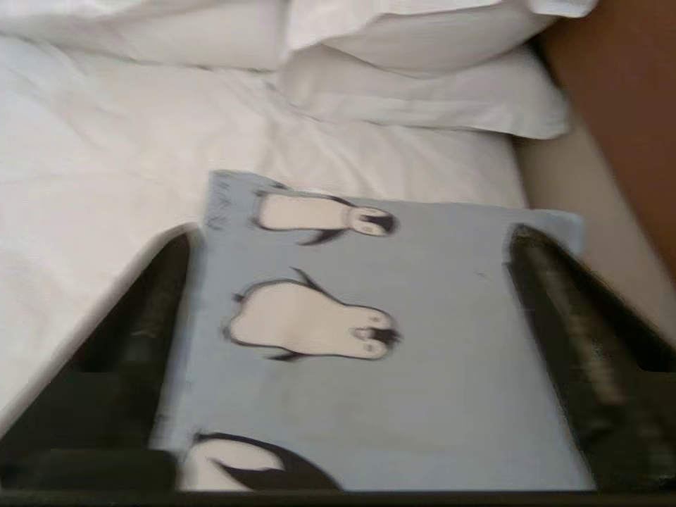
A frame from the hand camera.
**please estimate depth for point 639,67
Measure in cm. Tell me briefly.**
The distance between the lens and point 639,67 is 47.8cm.

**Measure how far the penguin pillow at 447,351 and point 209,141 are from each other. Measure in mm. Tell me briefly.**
From the penguin pillow at 447,351 to point 209,141 it is 496mm.

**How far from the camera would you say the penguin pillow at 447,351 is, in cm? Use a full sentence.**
The camera is separated from the penguin pillow at 447,351 by 30.0cm.

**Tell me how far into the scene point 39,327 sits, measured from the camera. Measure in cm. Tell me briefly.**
Point 39,327 has a depth from the camera of 42.7cm.

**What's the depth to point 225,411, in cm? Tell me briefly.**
The distance between the lens and point 225,411 is 28.0cm.

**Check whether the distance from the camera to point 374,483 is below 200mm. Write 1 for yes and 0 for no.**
0

